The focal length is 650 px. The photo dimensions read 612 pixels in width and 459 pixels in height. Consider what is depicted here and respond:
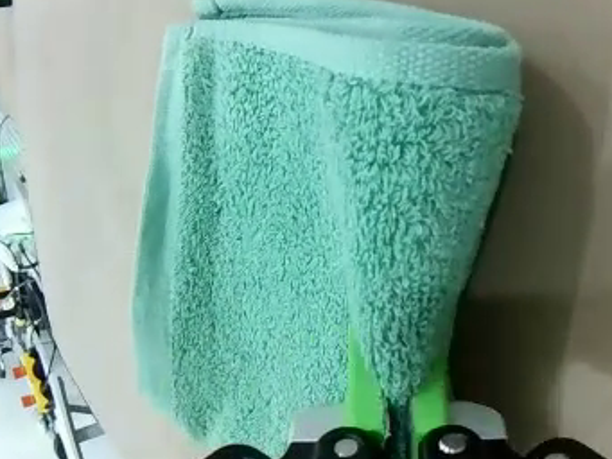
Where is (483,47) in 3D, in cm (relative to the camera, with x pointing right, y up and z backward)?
(3.2, 3.4, -11.4)

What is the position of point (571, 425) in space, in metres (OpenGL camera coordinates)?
(0.064, -0.049, -0.146)

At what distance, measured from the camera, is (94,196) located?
457 mm

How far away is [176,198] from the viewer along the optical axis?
223 millimetres

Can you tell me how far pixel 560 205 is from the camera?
5.38 inches

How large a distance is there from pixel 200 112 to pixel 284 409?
0.323 feet

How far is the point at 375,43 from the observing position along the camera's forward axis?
124 millimetres

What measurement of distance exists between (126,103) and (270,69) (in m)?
0.21

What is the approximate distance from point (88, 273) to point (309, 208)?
0.40m

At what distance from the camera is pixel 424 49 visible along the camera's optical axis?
4.57 inches

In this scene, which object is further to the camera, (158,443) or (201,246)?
(158,443)

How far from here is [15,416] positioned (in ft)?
11.91

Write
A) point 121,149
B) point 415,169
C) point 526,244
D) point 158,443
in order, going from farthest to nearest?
point 158,443 > point 121,149 > point 526,244 > point 415,169

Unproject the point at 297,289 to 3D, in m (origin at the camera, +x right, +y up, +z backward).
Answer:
(-0.003, -0.017, -0.187)

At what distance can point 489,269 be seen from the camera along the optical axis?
15.9 cm

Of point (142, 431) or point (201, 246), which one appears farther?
point (142, 431)

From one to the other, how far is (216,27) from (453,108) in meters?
0.10

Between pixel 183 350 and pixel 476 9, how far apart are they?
158 millimetres

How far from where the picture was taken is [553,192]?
0.452ft

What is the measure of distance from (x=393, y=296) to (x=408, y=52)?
0.05 meters

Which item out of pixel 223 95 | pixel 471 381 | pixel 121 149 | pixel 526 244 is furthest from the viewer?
pixel 121 149

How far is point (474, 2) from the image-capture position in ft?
0.47

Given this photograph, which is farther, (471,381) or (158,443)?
(158,443)
